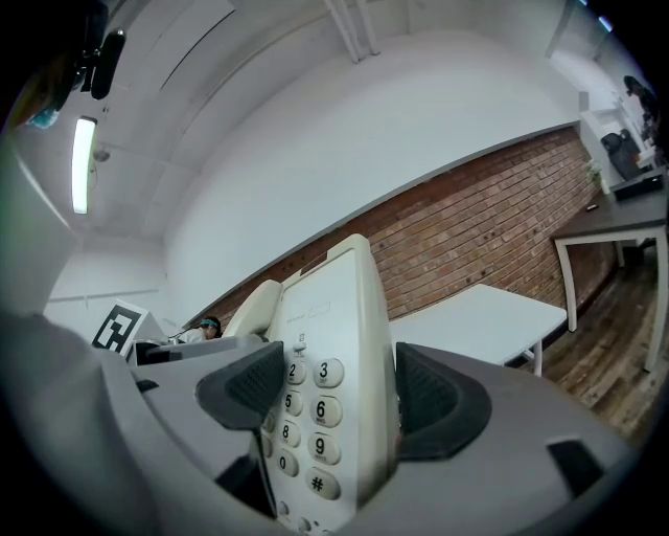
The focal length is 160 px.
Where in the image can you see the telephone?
(324, 366)

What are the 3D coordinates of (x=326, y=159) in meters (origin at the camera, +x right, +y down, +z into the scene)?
(-0.060, -0.700, 0.913)

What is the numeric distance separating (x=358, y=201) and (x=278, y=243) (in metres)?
0.591

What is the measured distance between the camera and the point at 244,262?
3.831 feet

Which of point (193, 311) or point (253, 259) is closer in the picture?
point (253, 259)

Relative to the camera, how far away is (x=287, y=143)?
3.324 feet

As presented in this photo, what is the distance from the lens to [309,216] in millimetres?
957

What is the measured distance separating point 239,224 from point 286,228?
1.671ft

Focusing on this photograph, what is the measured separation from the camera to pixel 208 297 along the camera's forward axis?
54.93 inches

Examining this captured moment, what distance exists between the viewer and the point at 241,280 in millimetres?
1183

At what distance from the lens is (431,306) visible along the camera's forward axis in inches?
33.59

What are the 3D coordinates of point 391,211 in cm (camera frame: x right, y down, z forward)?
(34.8, -34.5, 92.9)

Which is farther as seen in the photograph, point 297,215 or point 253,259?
point 253,259

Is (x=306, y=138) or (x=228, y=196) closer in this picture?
(x=306, y=138)

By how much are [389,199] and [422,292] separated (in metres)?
0.612

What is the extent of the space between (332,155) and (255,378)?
3.740 ft

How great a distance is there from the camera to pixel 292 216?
1.002 metres

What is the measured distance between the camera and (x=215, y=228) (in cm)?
130.6
